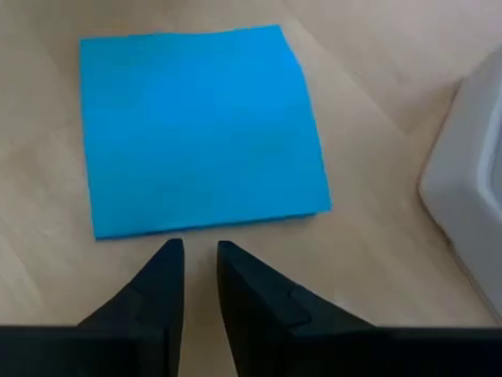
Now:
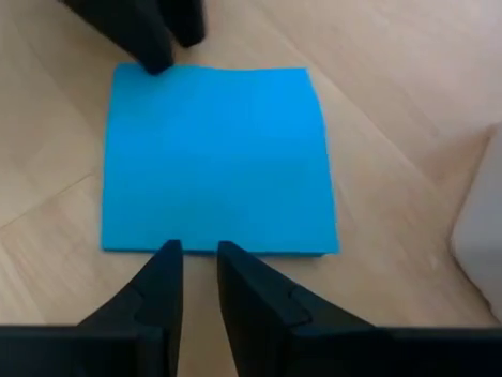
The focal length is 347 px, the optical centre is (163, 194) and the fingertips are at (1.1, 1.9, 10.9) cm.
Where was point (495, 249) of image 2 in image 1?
[458, 188]
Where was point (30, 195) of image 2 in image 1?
[4, 146]
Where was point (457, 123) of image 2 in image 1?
[429, 75]
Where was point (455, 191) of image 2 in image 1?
[424, 141]
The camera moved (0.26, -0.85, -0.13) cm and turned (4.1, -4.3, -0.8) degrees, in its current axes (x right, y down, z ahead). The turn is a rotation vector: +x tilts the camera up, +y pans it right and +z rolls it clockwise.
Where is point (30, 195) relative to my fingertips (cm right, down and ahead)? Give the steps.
In image 1: (4, 146)
Lens distortion: small
Corrected for the turn = (4, 146) rotated by (-4.1, 4.3, 0.8) degrees = (36, 170)
Parallax in y = 170 - 195 = -25 px
Pixels from centre = 170 - 194 = -24 px
Depth = (focal length · move down - pixels from centre · move ahead) / parallax = (347 · (-0.85) - (-24) · (-0.13)) / (-25) = (-294.95 - 3.12) / (-25) = -298.07 / (-25) = 11.9 cm
Right of the camera = (x - centre x) · depth / focal length = (30 - 163) · 11.9 / 347 = -4.6 cm
Down from the camera = (y - centre y) · depth / focal length = (195 - 194) · 11.9 / 347 = 0.0 cm
Offset = (right, down, depth) - fingertips = (-4.6, 0.0, 11.9) - (1.1, 1.9, 10.9) = (-5.7, -1.9, 1.0) cm
Between the fingers? no
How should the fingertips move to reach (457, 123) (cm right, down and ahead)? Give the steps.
In image 1: (429, 75)
Lens distortion: small
Corrected for the turn = (429, 75) rotated by (-4.1, 4.3, 0.8) degrees = (468, 100)
Parallax in y = 100 - 123 = -23 px
Pixels from centre = 100 - 194 = -94 px
Depth = (focal length · move down - pixels from centre · move ahead) / parallax = (347 · (-0.85) - (-94) · (-0.13)) / (-23) = (-294.95 - 12.22) / (-23) = -307.17 / (-23) = 13.4 cm
Right of the camera = (x - centre x) · depth / focal length = (457 - 163) · 13.4 / 347 = 11.4 cm
Down from the camera = (y - centre y) · depth / focal length = (123 - 194) · 13.4 / 347 = -2.7 cm
Offset = (right, down, depth) - fingertips = (11.4, -2.7, 13.4) - (1.1, 1.9, 10.9) = (10.3, -4.6, 2.5) cm
Between the fingers? no
